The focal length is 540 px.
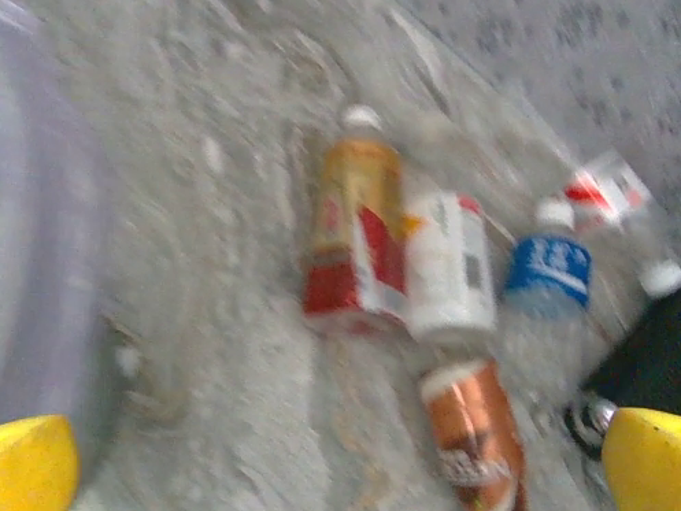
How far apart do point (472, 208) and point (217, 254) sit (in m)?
0.201

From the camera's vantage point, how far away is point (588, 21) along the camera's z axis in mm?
441

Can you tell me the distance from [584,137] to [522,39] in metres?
0.113

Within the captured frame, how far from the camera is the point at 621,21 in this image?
42.3cm

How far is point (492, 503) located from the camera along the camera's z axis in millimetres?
354

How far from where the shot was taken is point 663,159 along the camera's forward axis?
47.5 centimetres

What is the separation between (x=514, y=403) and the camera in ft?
1.408

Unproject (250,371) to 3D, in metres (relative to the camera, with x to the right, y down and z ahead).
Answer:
(-0.067, 0.086, 0.398)

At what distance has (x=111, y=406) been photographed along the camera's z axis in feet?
1.220

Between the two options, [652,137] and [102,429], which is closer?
[102,429]

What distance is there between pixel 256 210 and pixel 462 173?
192 millimetres

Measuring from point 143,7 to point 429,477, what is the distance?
0.474 meters

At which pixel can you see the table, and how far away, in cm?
(240, 428), 38.3 cm

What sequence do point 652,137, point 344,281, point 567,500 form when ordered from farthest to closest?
point 652,137 > point 567,500 > point 344,281

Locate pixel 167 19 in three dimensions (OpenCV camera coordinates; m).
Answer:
(-0.160, -0.219, 0.486)

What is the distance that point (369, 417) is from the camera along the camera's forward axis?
1.323 ft

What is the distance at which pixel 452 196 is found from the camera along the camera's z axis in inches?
15.86

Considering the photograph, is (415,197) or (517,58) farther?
(517,58)
